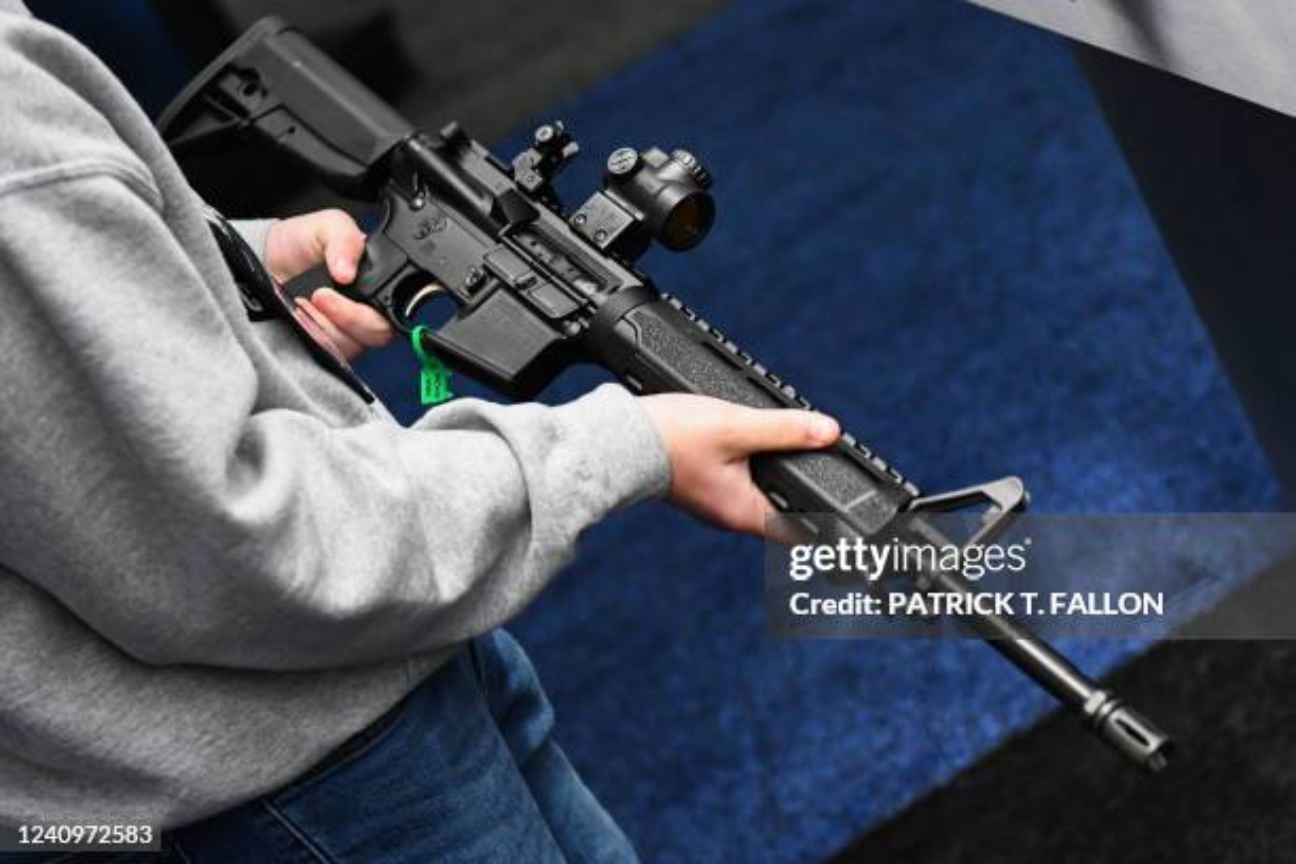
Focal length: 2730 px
> Give your best guess for how wide the black rifle is. Answer in metres.
0.20
> What's the real length of the black rifle, longest dimension in metres?
0.78
